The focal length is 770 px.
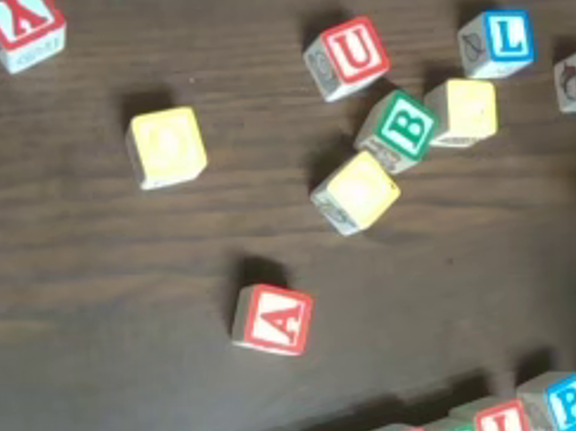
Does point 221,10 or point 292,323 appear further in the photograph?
point 221,10

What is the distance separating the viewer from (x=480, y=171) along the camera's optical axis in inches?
17.98

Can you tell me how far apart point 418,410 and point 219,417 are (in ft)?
0.369

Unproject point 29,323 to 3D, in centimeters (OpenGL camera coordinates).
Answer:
(-12.2, -5.2, -37.5)

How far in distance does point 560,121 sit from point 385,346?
7.33 inches

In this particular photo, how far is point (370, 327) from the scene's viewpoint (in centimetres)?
42.2

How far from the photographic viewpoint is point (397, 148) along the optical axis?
411 millimetres

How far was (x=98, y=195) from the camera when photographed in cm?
39.4

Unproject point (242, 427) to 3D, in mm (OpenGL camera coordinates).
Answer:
(-23, -110, -394)

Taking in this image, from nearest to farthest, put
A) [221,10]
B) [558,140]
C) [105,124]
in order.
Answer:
[105,124] → [221,10] → [558,140]

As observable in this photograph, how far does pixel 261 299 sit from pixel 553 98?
23.8 cm

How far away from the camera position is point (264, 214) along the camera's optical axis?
415mm

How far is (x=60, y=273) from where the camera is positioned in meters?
0.383

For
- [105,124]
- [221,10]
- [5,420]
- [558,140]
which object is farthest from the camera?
[558,140]

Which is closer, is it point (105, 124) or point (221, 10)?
point (105, 124)

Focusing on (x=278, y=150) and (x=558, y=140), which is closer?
(x=278, y=150)

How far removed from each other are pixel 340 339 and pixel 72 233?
14.8 cm

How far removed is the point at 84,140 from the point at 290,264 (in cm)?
12.1

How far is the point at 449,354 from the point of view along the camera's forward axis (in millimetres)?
433

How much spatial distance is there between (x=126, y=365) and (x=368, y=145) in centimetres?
17.1

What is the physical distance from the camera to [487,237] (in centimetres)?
45.1

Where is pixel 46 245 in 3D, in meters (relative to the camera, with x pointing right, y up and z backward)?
(-0.115, -0.015, -0.383)

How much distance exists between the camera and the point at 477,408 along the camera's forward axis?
16.00 inches
